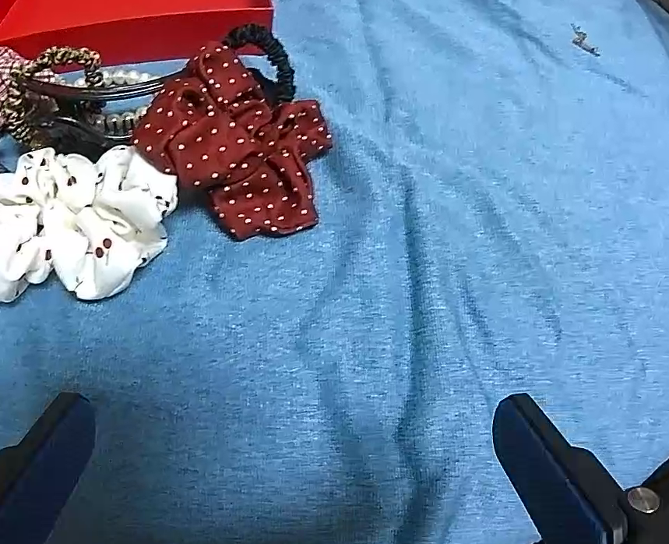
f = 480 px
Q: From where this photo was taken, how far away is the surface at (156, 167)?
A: 17 cm
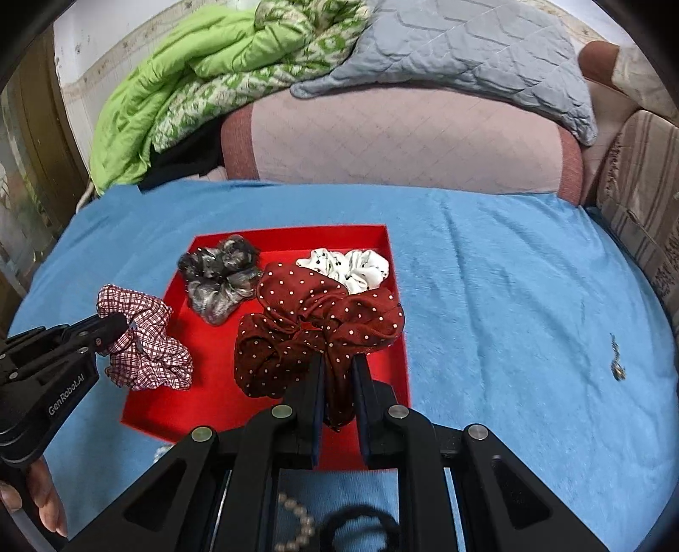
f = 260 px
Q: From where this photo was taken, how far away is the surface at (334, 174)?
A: 44 cm
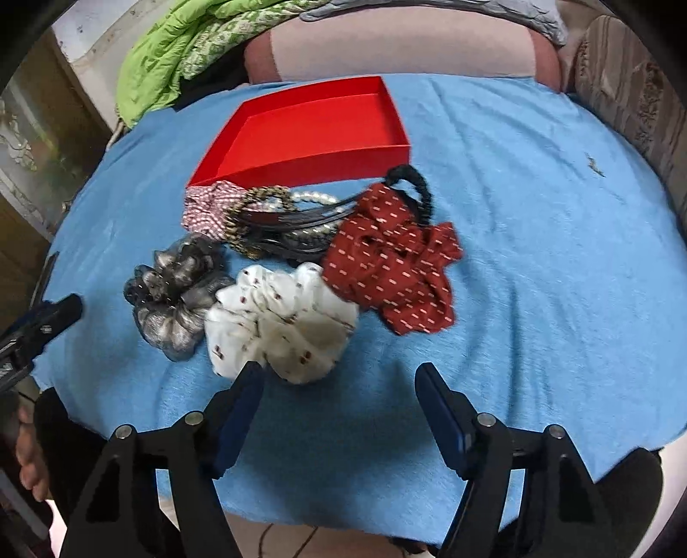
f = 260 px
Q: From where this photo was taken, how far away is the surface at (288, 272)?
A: 20 cm
